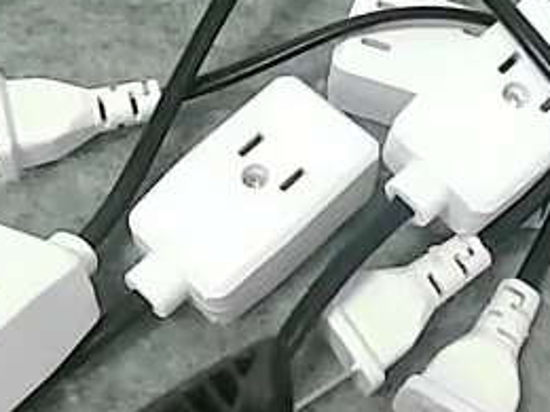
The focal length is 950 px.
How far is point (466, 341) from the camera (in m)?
0.198
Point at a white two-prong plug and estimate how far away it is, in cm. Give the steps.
Position in the image: (37, 119)
Edges: (33, 167), (38, 78)
Apparent size = sqrt((38 - 33)^2 + (167 - 78)^2) = 89 px
Actual size: about 2.0 cm
Depth = focal length * actual size / apparent size = 950 * 2.0 / 89 = 21.3 cm
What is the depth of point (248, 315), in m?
0.204
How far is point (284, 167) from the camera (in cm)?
20.1
